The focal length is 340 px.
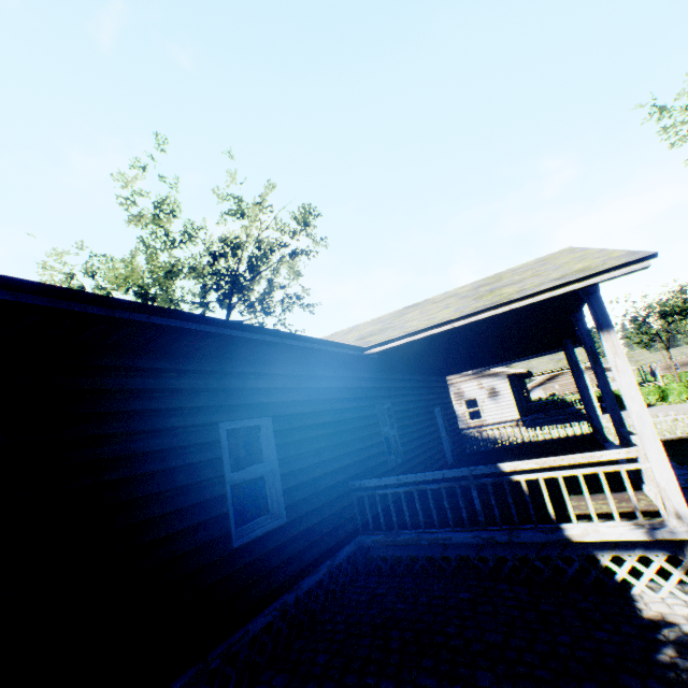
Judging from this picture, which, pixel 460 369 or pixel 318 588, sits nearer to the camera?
pixel 318 588

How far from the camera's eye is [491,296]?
634cm

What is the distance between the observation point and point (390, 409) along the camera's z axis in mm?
9789

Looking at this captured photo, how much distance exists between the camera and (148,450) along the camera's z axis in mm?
3867

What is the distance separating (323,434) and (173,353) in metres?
3.36

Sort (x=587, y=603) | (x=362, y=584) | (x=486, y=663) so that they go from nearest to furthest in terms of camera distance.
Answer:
(x=486, y=663)
(x=587, y=603)
(x=362, y=584)

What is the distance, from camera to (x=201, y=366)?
15.7 feet

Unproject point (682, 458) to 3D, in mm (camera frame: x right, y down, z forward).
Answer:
(10803, 3658, 10992)

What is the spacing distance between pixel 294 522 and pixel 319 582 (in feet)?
3.88

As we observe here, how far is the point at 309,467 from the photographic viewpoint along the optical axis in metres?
6.09

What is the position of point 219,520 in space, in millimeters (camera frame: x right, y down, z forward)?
(-1569, 2235, 4348)

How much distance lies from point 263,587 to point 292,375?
3247mm

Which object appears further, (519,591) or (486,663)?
(519,591)

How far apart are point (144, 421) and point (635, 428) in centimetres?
639

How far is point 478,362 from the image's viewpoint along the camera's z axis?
43.3ft

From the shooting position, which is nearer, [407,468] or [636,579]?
[636,579]

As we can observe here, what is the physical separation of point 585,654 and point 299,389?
509cm

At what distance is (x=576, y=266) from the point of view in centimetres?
583

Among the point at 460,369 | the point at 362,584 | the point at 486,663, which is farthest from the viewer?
the point at 460,369

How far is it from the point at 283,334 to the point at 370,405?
16.0 feet

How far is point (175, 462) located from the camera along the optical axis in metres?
4.09

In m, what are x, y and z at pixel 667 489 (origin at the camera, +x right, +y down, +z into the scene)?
(4.25, 1.92, 4.52)

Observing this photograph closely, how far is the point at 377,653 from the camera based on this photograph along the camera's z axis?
422 cm
